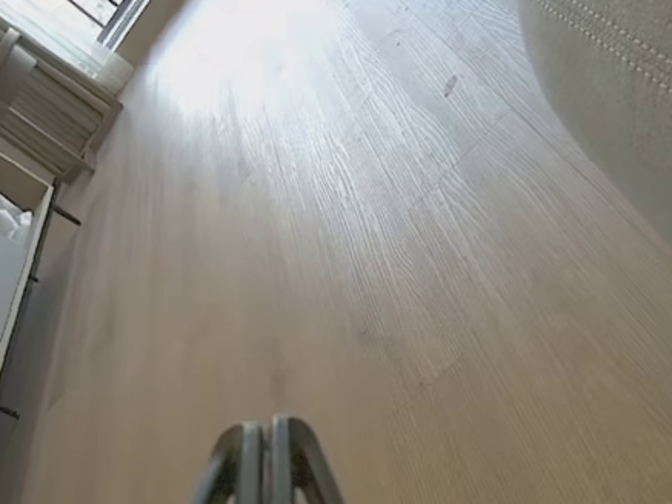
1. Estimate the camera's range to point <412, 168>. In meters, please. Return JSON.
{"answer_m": 1.13}
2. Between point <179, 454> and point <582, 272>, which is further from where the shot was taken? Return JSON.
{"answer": "point <179, 454>"}
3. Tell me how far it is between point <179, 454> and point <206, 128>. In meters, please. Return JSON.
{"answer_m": 1.13}
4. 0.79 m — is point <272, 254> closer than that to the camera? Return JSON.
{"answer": false}
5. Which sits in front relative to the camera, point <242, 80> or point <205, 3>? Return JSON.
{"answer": "point <242, 80>"}
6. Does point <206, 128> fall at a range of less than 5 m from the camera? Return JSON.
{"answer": true}
